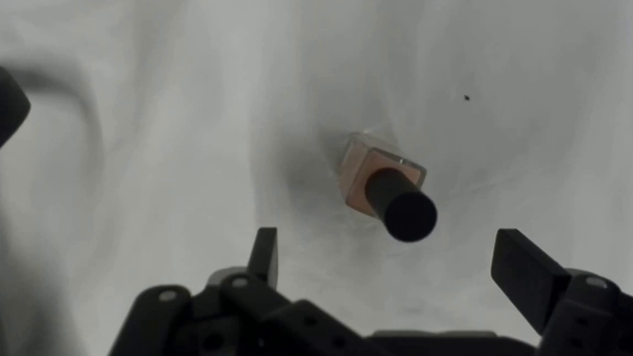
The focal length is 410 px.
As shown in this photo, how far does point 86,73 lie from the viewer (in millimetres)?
189

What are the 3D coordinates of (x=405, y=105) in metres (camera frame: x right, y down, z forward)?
(0.044, -0.036, 0.200)

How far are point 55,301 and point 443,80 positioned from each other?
23.5 cm

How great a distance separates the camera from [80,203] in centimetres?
20.5

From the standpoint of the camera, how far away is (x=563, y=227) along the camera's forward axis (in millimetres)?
222

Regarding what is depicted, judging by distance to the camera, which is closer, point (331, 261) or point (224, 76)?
point (224, 76)

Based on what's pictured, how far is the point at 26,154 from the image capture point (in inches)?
7.77

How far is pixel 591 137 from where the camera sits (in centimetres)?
20.9

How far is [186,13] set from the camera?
0.184m

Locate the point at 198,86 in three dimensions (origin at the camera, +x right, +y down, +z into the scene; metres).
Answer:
(-0.056, -0.043, 0.193)

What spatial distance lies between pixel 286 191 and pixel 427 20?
106mm

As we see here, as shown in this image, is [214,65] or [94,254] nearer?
[214,65]

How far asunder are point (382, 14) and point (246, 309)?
0.147 metres

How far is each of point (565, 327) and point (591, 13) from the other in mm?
169

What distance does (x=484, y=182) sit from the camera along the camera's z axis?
0.213 meters

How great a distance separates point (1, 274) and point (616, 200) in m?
0.330

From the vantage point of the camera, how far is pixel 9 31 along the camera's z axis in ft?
0.600

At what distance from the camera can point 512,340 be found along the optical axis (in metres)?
0.094

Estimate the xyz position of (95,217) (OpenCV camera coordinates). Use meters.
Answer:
(-0.114, 0.021, 0.207)

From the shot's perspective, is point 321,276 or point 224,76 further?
point 321,276

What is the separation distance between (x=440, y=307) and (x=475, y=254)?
37 mm
